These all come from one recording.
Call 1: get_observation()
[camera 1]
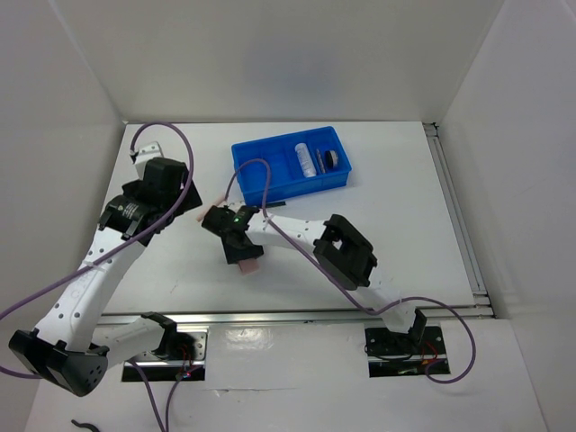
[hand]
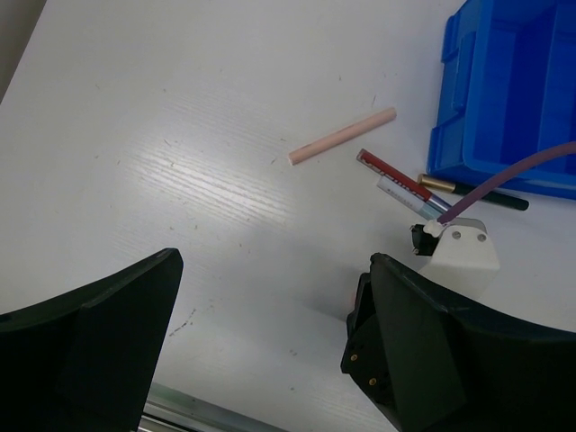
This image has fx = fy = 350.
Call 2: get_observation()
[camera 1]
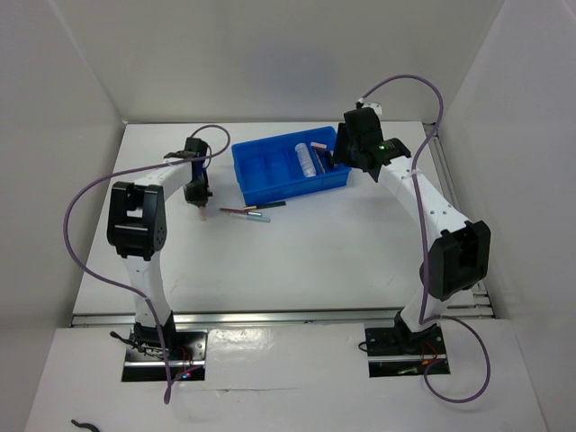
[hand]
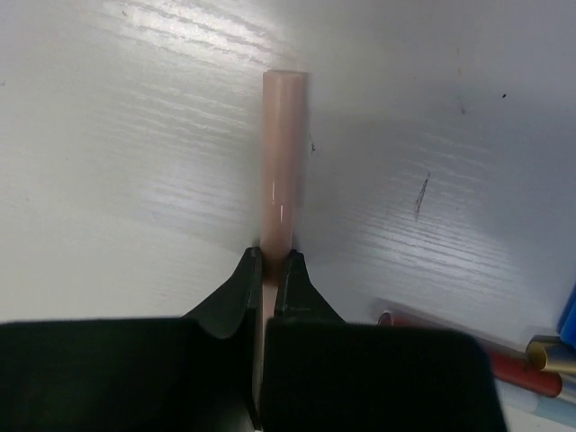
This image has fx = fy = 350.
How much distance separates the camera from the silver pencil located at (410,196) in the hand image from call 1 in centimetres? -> about 39.3 centimetres
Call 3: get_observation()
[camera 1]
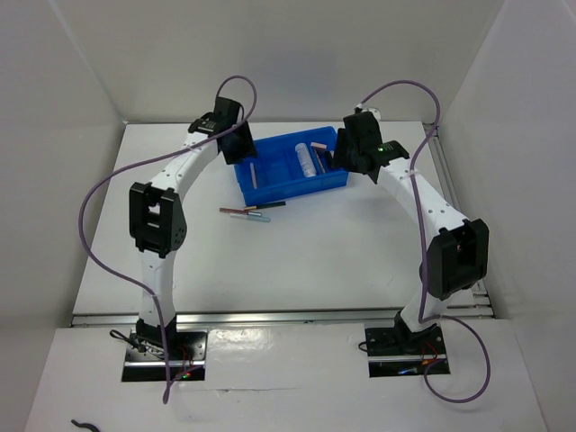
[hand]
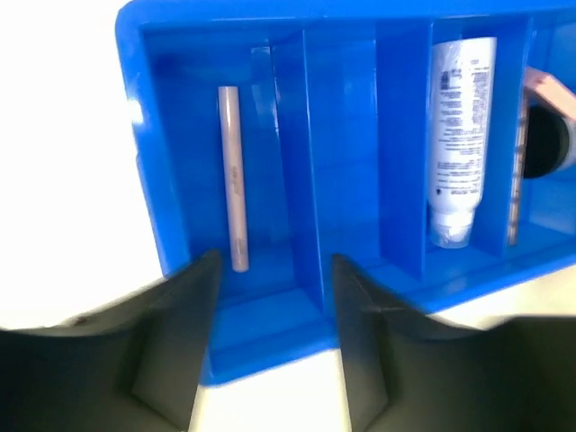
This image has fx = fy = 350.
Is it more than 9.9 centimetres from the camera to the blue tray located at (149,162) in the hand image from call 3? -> yes
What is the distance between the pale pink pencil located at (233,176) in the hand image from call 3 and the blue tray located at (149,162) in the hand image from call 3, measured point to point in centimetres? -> about 8.5 centimetres
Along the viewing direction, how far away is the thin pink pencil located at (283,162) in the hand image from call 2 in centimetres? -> about 12.4 centimetres
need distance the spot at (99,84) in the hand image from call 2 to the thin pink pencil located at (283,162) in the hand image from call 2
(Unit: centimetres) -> about 6.9 centimetres
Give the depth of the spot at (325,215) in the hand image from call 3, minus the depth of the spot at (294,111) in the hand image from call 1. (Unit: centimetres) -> -10.5 centimetres
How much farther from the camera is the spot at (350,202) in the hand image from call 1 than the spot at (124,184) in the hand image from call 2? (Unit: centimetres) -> 25.6 centimetres
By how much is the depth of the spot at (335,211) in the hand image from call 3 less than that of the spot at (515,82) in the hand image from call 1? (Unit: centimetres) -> 11.4 centimetres
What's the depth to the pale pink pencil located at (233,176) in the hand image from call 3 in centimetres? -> about 23.8 centimetres
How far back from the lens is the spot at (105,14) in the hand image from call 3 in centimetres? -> about 20.2 centimetres
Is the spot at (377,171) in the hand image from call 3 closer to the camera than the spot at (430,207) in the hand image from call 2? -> no
